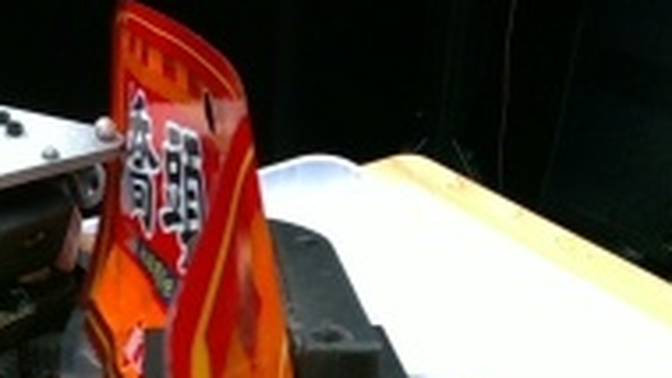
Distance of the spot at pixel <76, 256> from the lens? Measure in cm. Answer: about 21.0 cm
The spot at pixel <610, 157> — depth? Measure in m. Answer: about 1.763 m
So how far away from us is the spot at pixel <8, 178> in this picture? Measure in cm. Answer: about 17.3 cm
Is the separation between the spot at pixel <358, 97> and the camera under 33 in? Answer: no
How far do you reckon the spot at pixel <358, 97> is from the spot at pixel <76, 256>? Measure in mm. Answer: about 1424 mm
